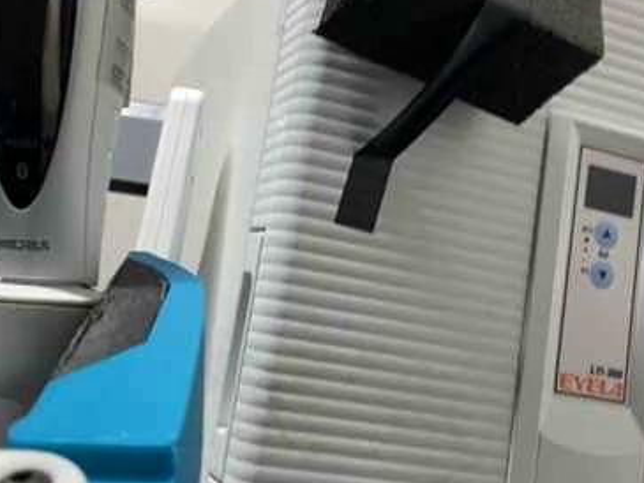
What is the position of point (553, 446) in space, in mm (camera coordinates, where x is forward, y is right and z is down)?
(369, 105, 94)

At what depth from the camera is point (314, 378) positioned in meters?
0.329

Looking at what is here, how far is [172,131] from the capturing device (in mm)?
403

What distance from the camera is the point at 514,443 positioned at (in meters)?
0.360

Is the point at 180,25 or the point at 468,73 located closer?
the point at 468,73

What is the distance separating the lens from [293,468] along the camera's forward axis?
32.4 centimetres

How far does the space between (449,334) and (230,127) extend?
0.175m

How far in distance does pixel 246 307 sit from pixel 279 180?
0.060 m

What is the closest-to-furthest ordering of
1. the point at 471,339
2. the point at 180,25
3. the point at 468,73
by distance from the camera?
the point at 468,73 < the point at 471,339 < the point at 180,25

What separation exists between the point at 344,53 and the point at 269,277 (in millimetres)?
105

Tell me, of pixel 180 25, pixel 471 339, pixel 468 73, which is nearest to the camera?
pixel 468 73

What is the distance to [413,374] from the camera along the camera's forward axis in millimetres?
345

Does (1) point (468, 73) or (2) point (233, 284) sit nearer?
(1) point (468, 73)

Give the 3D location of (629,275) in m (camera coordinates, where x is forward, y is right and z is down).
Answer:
(0.395, 0.151, 0.016)

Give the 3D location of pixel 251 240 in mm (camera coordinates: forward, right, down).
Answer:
(354, -33, 0)

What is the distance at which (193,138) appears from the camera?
0.402 metres

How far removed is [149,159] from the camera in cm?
39.9

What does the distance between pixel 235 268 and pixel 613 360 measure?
0.187 meters

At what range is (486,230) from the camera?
362mm

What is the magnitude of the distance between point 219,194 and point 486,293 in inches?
6.22

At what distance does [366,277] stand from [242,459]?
0.093 m

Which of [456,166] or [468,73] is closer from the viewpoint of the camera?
[468,73]

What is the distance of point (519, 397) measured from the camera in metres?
0.363
